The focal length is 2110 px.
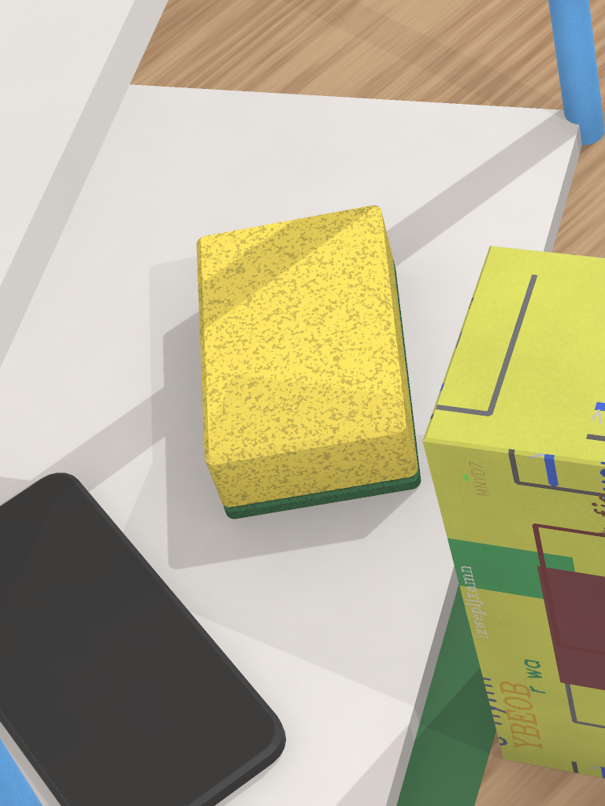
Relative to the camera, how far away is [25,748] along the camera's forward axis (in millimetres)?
662

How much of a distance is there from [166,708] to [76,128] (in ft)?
1.02

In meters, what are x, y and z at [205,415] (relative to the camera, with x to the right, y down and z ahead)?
(-0.032, 0.004, 0.697)

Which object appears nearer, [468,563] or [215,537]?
[468,563]

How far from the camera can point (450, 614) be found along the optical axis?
2.241ft

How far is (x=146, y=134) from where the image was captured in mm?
836

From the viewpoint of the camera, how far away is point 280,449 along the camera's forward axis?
683 mm

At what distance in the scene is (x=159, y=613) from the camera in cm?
68.3

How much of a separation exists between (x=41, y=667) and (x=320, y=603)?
92 mm

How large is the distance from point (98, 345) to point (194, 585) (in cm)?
11.7

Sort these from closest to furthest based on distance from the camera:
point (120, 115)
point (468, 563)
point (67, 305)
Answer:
point (468, 563) < point (67, 305) < point (120, 115)

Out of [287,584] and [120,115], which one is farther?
[120,115]

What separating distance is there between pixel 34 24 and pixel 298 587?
0.32 meters

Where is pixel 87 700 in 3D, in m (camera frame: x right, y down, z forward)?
(-0.068, 0.094, 0.668)

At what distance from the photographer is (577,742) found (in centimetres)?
62.3

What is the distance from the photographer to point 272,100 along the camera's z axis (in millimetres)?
834

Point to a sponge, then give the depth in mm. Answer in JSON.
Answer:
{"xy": [304, 364], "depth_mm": 701}

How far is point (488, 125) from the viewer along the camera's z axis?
0.80 m
